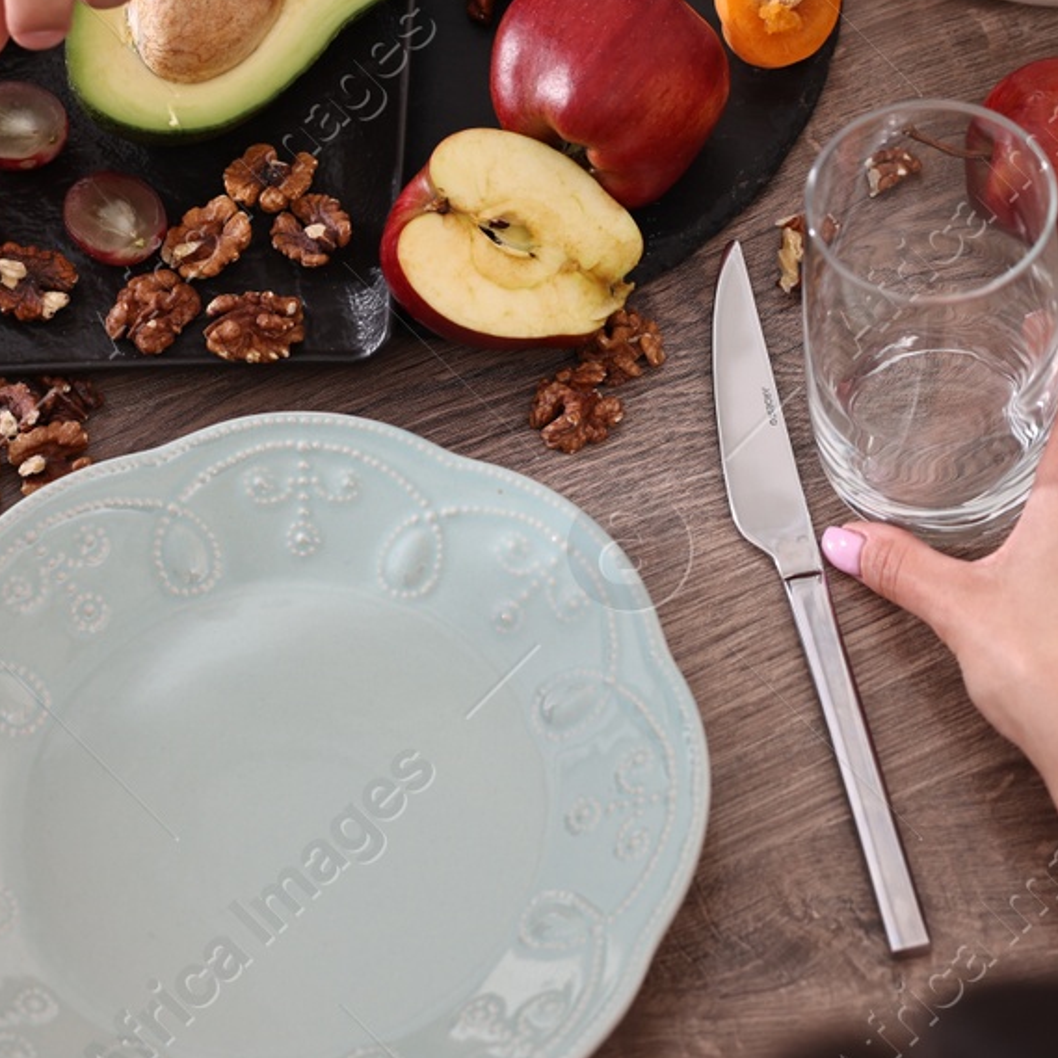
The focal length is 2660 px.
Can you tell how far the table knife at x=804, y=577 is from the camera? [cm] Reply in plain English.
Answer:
Measured from the camera, the table knife at x=804, y=577 is 71.0 cm away.
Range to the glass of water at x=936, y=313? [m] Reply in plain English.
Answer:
The camera is separated from the glass of water at x=936, y=313 by 0.686 m.
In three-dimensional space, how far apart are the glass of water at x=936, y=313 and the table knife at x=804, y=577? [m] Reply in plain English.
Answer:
A string stretched from the glass of water at x=936, y=313 to the table knife at x=804, y=577 would measure 0.081 m.
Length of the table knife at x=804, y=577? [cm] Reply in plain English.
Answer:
In real life, the table knife at x=804, y=577 is about 19.7 cm long.
